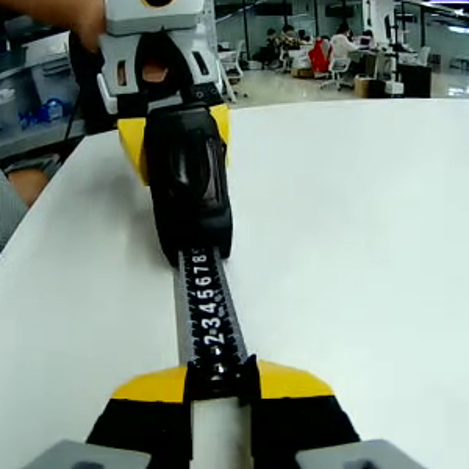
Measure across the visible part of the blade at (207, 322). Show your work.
Actual size: about 2.3 cm
Endpoints: (182, 327), (234, 318)
Size in the image = sqrt((234 - 182)^2 + (327 - 318)^2) = 53 px
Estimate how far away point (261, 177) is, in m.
0.300
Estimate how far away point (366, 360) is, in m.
0.122
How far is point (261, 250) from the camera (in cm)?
20.1
